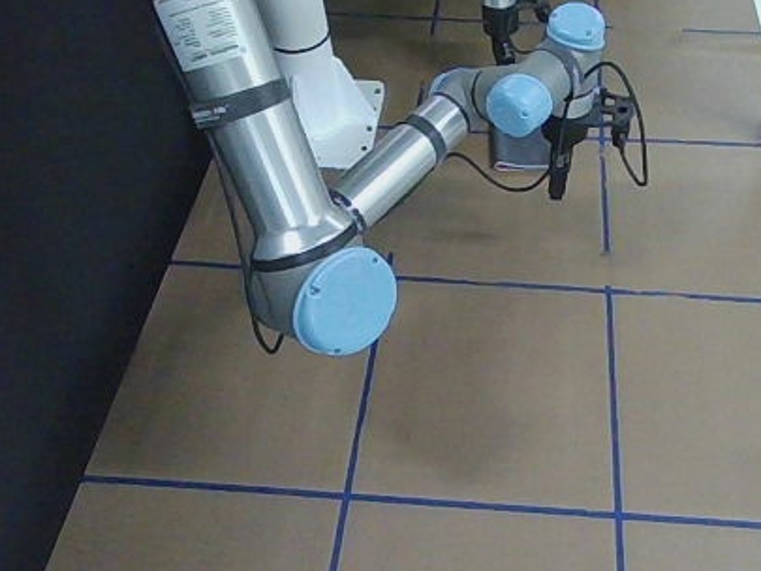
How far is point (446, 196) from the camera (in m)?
1.374
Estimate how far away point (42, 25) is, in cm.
96.9
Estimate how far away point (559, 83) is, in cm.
89.8
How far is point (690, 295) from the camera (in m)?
1.237
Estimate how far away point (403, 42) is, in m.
1.655
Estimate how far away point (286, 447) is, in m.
1.065
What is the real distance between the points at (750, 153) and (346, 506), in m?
1.065
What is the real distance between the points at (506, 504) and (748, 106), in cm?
105.2
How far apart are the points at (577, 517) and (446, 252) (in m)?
0.535
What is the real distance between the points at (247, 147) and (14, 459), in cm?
70.3
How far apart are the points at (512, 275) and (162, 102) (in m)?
0.781
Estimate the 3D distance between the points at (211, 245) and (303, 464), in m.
0.488
